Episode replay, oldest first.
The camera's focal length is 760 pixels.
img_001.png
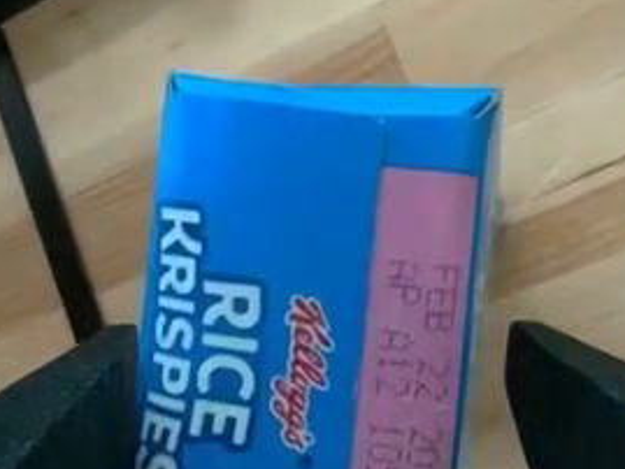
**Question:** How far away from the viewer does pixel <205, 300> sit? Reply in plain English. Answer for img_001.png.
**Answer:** Roughly 3.4 inches from the viewpoint.

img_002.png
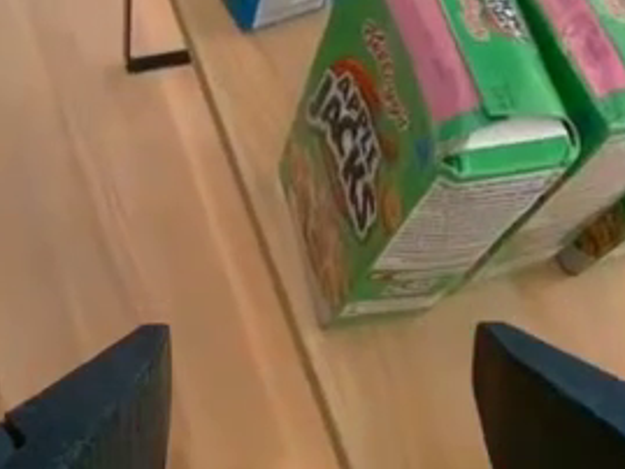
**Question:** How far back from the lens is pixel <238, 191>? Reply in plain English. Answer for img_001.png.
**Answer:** It's about 3.4 inches away.

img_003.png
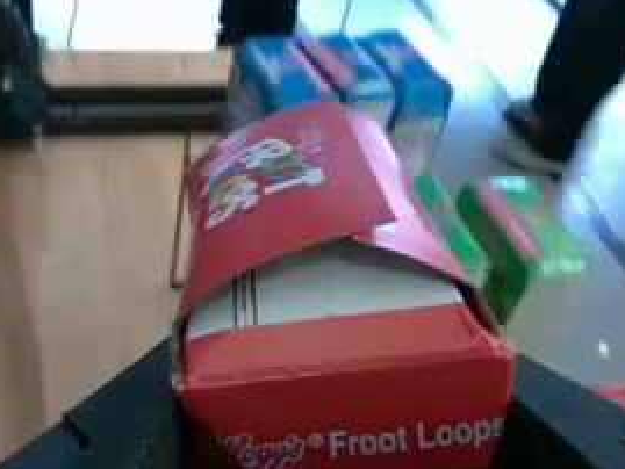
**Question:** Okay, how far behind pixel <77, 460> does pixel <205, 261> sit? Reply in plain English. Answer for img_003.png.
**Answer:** 1.1 inches.

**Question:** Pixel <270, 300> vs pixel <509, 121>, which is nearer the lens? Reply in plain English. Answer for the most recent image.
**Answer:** It's pixel <270, 300>.

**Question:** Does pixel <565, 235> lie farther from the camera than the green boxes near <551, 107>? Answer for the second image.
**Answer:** yes

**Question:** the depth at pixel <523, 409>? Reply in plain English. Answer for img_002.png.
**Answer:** Approximately 3.6 inches.

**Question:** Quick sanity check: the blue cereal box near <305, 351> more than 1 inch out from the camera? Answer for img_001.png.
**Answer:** yes

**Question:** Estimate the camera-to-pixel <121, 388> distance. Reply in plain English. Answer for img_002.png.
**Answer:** About 3.2 inches from the camera.

